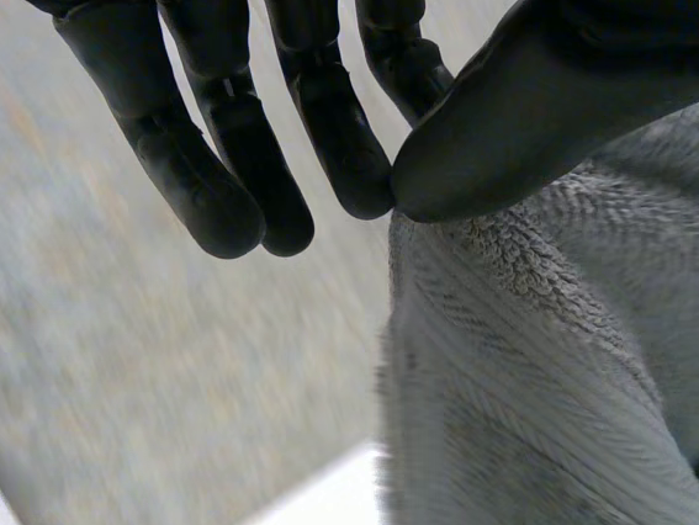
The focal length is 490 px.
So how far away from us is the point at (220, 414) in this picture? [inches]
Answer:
Estimated at 24.9 in.
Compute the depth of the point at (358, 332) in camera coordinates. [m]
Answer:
The depth is 0.672 m.
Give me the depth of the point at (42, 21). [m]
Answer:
Depth: 0.613 m.
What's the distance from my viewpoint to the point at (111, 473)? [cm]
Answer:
Somewhere near 60.7 cm.
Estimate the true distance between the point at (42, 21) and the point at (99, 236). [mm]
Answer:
Estimated: 278 mm.
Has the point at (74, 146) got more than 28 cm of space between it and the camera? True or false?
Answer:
true
